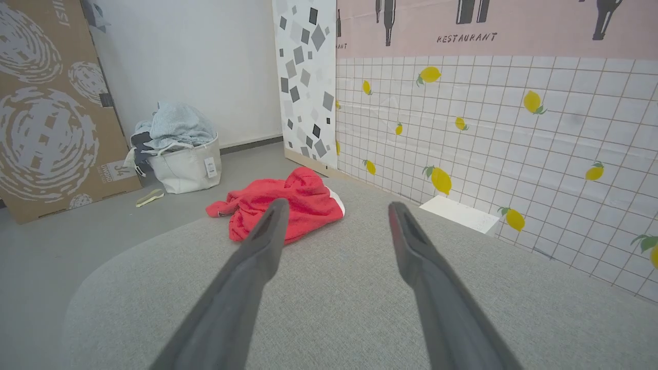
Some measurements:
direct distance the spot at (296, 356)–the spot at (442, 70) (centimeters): 89.1
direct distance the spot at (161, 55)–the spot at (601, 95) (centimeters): 198.0
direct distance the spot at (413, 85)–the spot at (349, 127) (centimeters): 38.6
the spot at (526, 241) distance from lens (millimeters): 773
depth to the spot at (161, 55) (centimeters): 150.5
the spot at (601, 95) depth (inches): 22.1
